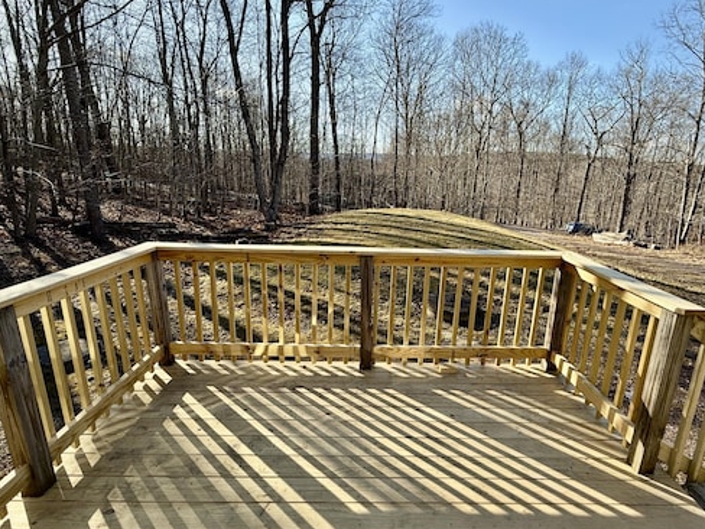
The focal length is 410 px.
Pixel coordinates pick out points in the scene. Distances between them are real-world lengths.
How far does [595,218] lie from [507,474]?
37106 mm

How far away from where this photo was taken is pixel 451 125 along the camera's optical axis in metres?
25.8

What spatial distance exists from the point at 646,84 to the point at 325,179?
1846cm

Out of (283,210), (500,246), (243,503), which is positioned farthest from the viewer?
(283,210)

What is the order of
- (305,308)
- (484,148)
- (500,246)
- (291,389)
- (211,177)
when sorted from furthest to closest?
(484,148) > (211,177) > (500,246) > (305,308) > (291,389)

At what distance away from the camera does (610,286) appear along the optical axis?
248 cm

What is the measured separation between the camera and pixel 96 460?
7.34 ft

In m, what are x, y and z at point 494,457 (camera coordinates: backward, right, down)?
(-2.24, 0.79, 1.07)

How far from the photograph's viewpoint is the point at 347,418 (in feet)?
8.54

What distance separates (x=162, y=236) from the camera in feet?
34.8

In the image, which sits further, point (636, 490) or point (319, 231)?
point (319, 231)

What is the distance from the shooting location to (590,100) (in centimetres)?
2364

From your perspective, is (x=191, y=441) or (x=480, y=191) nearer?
(x=191, y=441)

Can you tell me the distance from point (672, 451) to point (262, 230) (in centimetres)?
1005

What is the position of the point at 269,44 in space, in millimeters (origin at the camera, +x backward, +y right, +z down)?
(-12540, -2434, -6550)

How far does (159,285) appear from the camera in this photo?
3100 millimetres

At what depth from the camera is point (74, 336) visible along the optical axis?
2.28 meters

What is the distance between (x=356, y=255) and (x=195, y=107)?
1432cm

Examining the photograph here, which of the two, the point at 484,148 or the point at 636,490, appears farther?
the point at 484,148

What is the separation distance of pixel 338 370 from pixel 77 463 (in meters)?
1.64

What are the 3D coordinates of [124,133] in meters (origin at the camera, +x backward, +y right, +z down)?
(-16.39, -8.62, -4.98)

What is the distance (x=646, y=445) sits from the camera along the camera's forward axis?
6.76ft

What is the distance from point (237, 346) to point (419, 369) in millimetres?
1408
